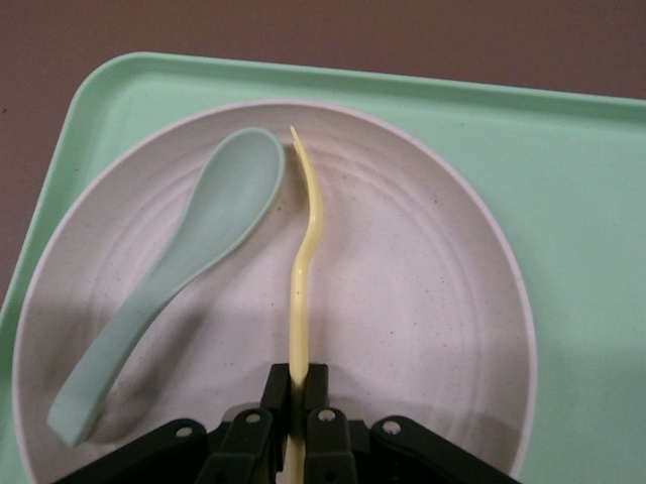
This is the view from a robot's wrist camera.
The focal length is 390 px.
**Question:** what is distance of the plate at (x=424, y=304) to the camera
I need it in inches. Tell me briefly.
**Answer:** The camera sees the plate at (x=424, y=304) at a depth of 6.3 in.

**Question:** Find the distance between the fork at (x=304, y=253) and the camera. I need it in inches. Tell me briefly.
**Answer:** Relative to the camera, the fork at (x=304, y=253) sits at a depth of 6.5 in.

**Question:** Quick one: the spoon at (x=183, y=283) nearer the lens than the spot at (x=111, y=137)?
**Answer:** yes

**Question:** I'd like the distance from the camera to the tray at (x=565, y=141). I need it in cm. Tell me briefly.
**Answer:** The depth of the tray at (x=565, y=141) is 17.5 cm.

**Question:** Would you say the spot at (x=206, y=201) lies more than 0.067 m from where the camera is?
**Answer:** yes

